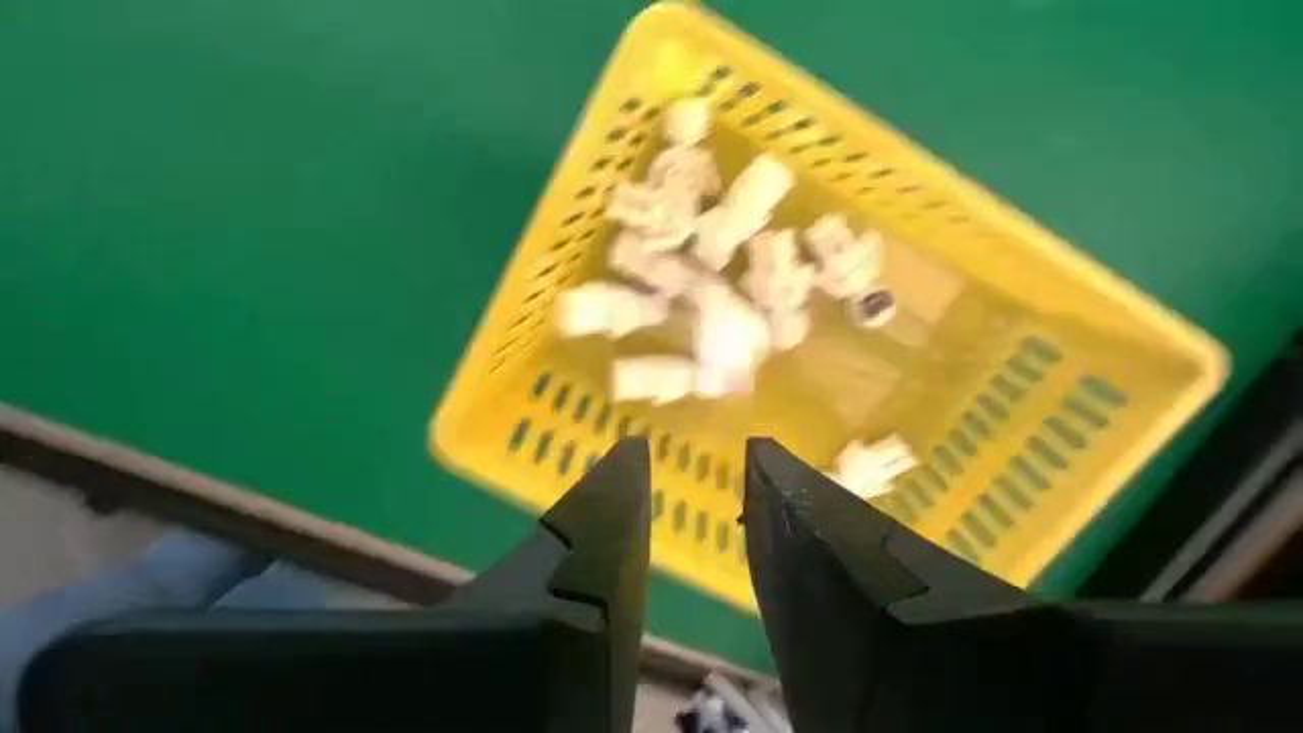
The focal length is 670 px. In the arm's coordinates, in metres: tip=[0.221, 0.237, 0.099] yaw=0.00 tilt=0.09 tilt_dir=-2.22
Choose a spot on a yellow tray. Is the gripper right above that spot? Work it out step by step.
Yellow tray: pixel (1033, 373)
Spot straight below the gripper: (703, 301)
Gap right in the picture ≈ 0.096 m
Gap up in the picture ≈ -0.020 m
Picture right, in the arm's axes = (cos(yaw), sin(yaw)) = (cos(0.00), sin(0.00)) = (1.000, 0.000)
Picture up, in the arm's axes = (-sin(yaw), cos(yaw)) = (0.000, 1.000)
Move = gap right * picture right + gap up * picture up = 0.096 * (1.000, 0.000) + (-0.020) * (0.000, 1.000) = (0.096, -0.020) m
Target = tip + move = (0.221, 0.237) + (0.096, -0.020) = (0.317, 0.217) m
Distance to move = sqrt(0.096^2 + (-0.020)^2) = 0.098 m
Lined up (within 0.02 m)? 0.098 >= 0.02, so no
